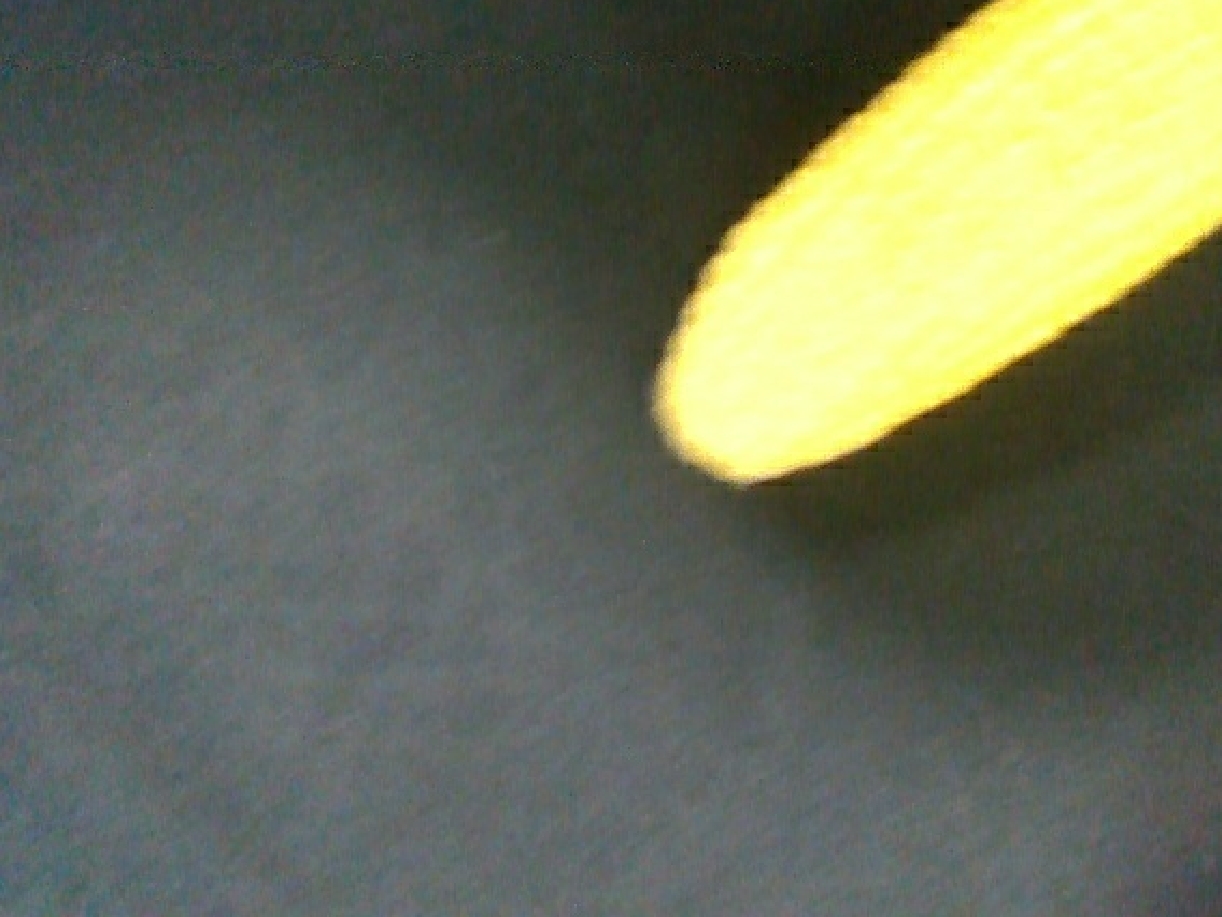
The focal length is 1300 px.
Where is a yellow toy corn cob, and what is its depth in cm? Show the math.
Position in the image: (1111, 110)
Edge pixels: (916, 60), (1094, 311)
Size in the image = sqrt((1094 - 916)^2 + (311 - 60)^2) = 308 px
Real size: about 3.5 cm
Distance from the camera = focal length * real size / size in the image = 1300 * 3.5 / 308 = 14.8 cm
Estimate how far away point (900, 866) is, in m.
0.17
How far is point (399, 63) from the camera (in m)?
0.17
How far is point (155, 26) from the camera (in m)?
0.17
